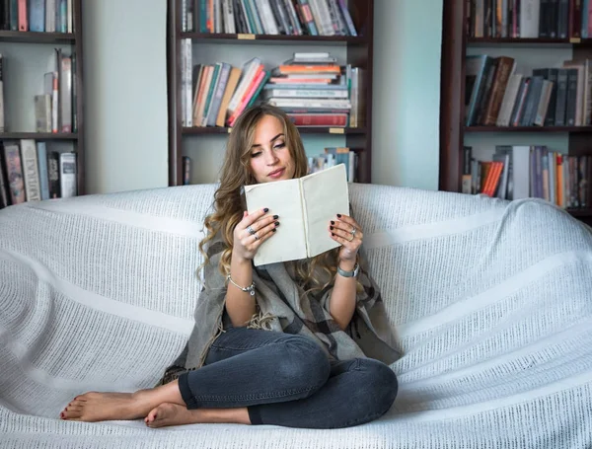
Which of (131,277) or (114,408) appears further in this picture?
(131,277)

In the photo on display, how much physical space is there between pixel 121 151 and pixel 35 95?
1.20 ft

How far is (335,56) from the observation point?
2982 mm

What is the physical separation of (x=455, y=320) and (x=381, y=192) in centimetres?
41

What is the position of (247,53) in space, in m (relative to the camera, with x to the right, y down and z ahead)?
(-0.19, -0.65, 2.92)

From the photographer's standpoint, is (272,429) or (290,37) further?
(290,37)

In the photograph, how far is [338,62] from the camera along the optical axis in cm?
297

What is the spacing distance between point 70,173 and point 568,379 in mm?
1750

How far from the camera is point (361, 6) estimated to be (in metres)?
2.75

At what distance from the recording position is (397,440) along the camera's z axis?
4.66 ft

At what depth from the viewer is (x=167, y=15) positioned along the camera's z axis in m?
2.73

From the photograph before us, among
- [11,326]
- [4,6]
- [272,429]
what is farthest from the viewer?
[4,6]

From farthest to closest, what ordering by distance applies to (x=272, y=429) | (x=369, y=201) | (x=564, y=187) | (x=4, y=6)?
(x=564, y=187), (x=4, y=6), (x=369, y=201), (x=272, y=429)

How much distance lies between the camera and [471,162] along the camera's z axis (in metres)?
2.99

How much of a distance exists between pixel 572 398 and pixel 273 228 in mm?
701

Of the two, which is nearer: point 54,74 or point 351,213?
point 351,213

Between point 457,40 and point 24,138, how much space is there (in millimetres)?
1583

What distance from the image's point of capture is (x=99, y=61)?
2699 millimetres

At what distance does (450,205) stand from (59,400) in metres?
1.11

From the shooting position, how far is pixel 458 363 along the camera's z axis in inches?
71.4

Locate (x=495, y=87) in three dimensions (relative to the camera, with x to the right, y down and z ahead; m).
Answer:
(0.77, -0.53, 2.94)

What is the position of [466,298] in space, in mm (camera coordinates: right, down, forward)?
(440, 191, 1974)

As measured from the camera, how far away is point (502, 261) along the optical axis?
1991 millimetres
